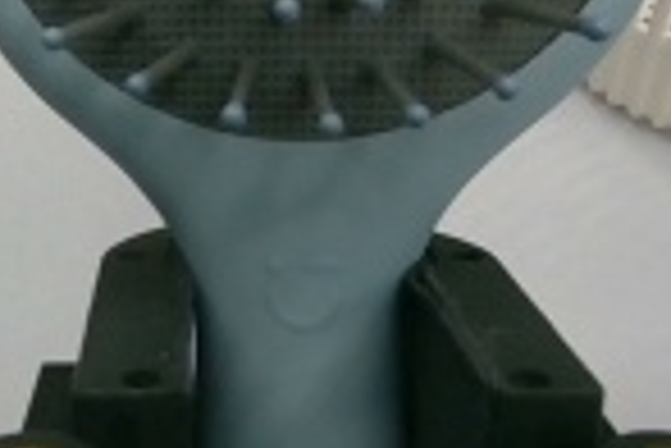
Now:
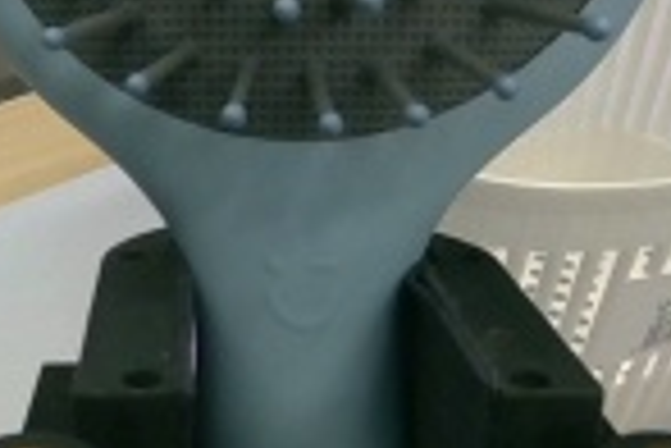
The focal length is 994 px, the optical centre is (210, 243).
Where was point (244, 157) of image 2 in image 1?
moved
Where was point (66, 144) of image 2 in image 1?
out of view
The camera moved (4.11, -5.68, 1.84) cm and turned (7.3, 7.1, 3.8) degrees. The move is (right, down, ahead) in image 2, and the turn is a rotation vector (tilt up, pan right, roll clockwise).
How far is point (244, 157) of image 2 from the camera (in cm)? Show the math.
In image 1: it moved, so can't triangulate
Depth by eye ≈ 8.8 cm
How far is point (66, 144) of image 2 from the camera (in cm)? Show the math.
In image 1: out of view, so can't triangulate
Depth by eye ≈ 43.4 cm
